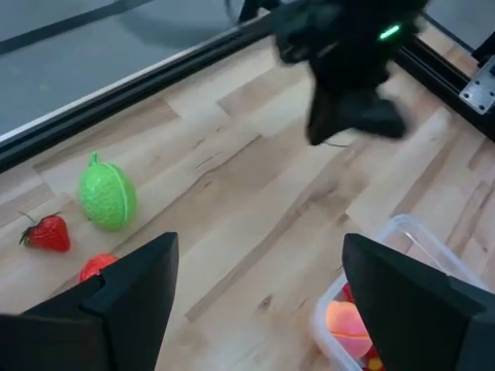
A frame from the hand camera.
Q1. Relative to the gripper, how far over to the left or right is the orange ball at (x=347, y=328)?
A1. Right by 0.092 meters.

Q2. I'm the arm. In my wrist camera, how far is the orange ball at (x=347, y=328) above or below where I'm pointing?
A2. Down by 0.162 meters.

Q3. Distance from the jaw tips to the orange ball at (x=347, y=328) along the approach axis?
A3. 0.139 meters.

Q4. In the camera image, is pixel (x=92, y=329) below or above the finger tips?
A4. Below.

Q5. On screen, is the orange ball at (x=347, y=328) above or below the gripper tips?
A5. Below.

